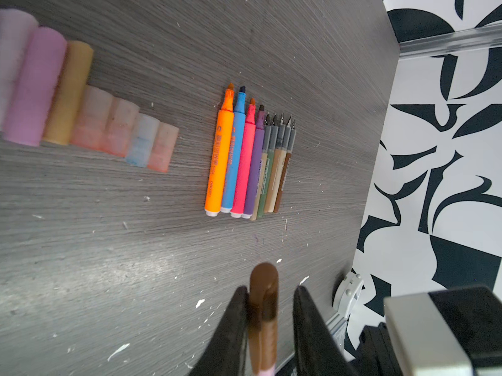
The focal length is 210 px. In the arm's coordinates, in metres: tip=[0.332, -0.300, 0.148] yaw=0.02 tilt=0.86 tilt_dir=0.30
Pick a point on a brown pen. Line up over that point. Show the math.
Brown pen: pixel (263, 302)
Spot straight below the gripper: (268, 300)
Offset right in the image ≈ -0.005 m
Offset up in the image ≈ 0.003 m
Image right, in the arm's axes = (cos(yaw), sin(yaw)) = (cos(0.02), sin(0.02)) = (1.000, 0.020)
Image up, in the arm's axes = (-sin(yaw), cos(yaw)) = (-0.020, 1.000)
Move = offset right × image right + offset up × image up = -0.005 × (1.000, 0.020) + 0.003 × (-0.020, 1.000) = (-0.005, 0.003) m
Target = tip + move = (0.332, -0.300) + (-0.005, 0.003) = (0.327, -0.297) m
Distance to move = √((-0.005)² + 0.003²) = 0.006 m
Lined up before the move (within 0.02 m)? 0.006 < 0.02, so yes
